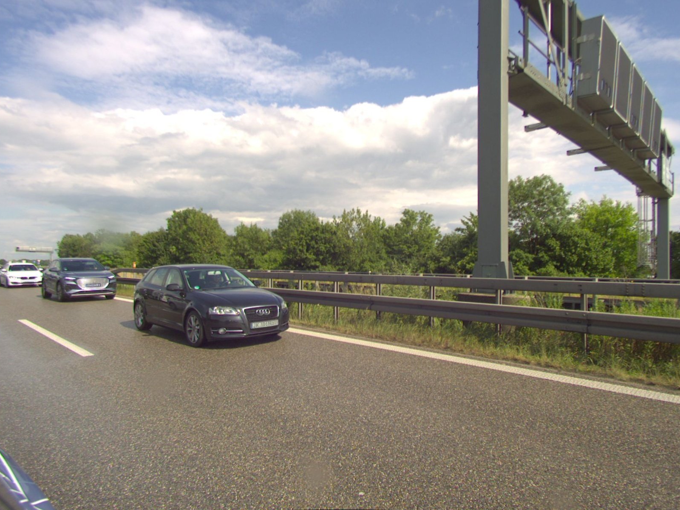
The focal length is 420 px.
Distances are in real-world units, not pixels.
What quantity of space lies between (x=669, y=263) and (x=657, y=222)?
85.7 inches

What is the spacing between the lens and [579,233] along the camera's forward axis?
31783 millimetres

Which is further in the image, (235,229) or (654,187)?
(235,229)

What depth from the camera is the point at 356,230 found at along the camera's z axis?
4628cm

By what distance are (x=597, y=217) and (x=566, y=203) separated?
26.4 ft

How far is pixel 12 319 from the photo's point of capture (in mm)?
11177

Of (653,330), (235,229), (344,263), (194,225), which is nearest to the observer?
(653,330)

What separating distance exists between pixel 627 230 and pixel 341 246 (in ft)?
87.8

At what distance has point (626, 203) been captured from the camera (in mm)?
37165

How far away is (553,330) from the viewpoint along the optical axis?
22.3 ft

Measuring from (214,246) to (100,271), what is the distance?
56072mm

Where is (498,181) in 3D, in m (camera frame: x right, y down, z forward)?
(3.03, -1.36, 8.09)

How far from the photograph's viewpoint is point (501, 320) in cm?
669

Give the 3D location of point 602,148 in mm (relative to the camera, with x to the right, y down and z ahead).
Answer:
(8601, -3411, 13868)

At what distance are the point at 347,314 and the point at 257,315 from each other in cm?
316

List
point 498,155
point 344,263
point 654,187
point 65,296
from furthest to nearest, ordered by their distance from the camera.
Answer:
point 344,263 → point 654,187 → point 65,296 → point 498,155

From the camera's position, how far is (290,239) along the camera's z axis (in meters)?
56.7

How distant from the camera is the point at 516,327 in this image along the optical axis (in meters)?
7.51

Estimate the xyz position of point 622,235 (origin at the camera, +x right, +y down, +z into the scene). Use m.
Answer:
(23.87, -1.57, 35.75)

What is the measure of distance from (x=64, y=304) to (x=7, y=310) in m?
2.12

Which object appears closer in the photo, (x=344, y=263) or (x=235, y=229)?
(x=344, y=263)

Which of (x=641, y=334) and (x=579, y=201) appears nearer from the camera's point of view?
(x=641, y=334)

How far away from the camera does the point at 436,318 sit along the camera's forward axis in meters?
8.24
